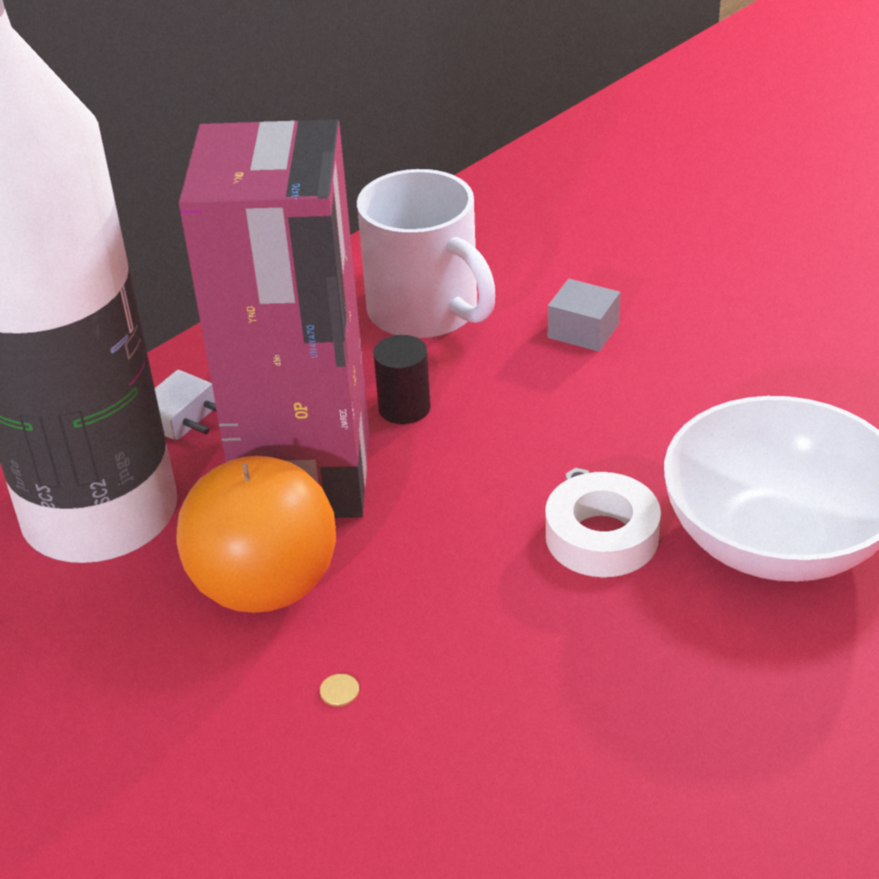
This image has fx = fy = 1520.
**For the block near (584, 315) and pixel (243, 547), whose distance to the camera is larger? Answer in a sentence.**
The block near (584, 315) sits farther back.

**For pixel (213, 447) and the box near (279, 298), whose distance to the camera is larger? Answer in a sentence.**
Pixel (213, 447) sits farther back.

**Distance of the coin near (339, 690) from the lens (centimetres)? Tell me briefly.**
Looks like 74.5 centimetres.

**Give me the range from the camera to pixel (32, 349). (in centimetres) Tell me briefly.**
72.7 centimetres, roughly.

